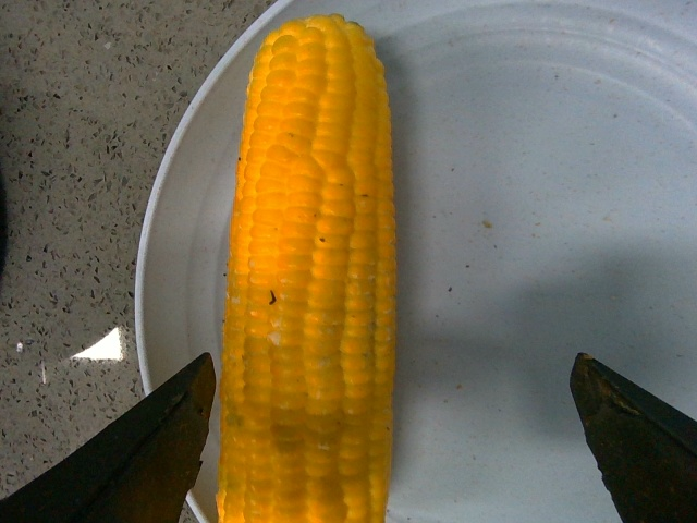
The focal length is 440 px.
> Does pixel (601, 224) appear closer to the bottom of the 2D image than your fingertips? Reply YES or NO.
NO.
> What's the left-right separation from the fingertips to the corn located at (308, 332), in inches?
0.7 in left.
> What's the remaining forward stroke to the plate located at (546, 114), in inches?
2.4 in.
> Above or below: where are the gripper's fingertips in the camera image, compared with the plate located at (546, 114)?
Below.
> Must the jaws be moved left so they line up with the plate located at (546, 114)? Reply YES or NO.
NO.
